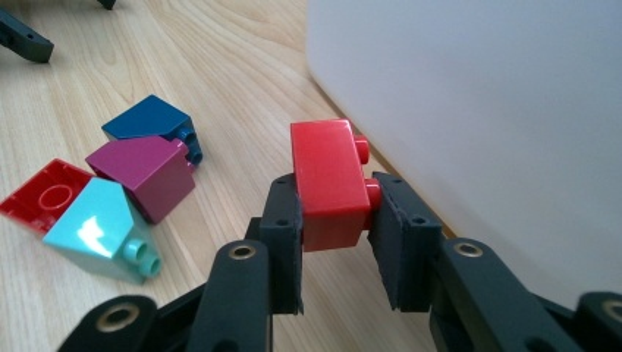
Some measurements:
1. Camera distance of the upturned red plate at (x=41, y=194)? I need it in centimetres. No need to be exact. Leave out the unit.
15
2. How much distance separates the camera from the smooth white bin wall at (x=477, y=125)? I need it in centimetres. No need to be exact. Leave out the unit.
12
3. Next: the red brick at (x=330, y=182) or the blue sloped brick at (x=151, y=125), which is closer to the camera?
red brick
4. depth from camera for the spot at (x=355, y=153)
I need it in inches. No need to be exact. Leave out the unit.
4
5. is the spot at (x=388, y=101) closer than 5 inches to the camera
No
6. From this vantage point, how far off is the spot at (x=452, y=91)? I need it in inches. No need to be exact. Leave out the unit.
5
